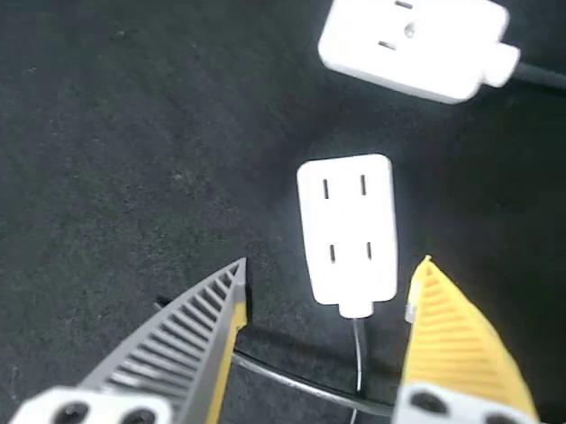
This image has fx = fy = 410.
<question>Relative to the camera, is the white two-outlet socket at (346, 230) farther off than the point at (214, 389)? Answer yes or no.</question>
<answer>yes</answer>
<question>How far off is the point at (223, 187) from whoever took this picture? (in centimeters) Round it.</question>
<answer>16 centimeters</answer>
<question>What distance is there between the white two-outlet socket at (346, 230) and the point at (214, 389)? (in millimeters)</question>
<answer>58 millimeters</answer>
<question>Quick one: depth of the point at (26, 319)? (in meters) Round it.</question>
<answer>0.18 meters</answer>
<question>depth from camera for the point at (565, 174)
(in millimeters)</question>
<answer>139 millimeters</answer>
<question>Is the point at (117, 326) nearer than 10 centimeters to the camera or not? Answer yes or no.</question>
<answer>no</answer>
